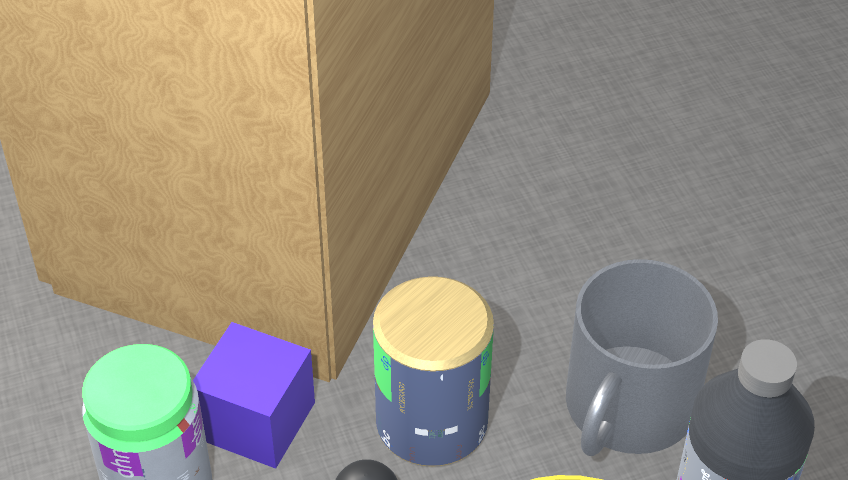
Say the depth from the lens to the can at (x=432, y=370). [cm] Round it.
93 cm
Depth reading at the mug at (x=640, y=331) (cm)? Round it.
106 cm
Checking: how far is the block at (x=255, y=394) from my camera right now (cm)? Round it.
98 cm
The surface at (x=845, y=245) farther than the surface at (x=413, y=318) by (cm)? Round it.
19 cm
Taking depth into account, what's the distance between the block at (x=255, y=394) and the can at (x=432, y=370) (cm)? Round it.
12 cm
